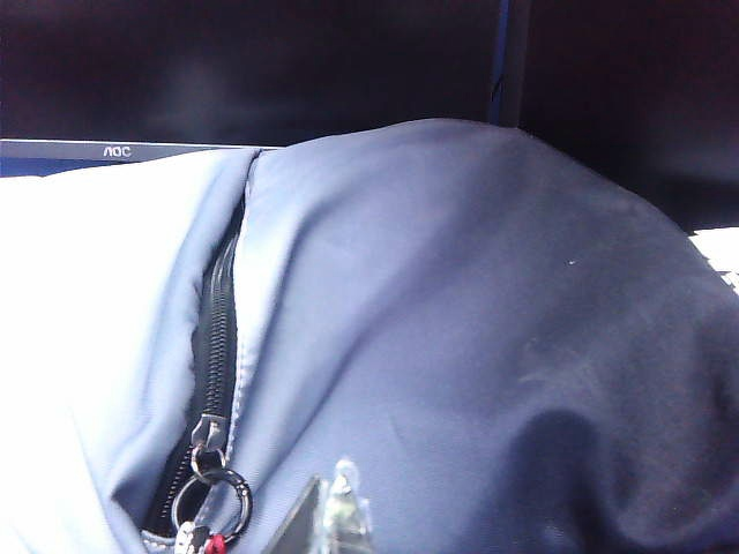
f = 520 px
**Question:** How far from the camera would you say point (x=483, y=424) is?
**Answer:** 171 millimeters

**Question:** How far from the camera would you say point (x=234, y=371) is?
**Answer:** 182 millimeters

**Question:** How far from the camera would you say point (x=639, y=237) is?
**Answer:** 225 millimeters

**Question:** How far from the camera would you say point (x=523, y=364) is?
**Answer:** 184 millimeters

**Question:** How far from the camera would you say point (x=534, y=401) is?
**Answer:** 173 millimeters

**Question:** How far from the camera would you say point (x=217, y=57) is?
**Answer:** 429 millimeters

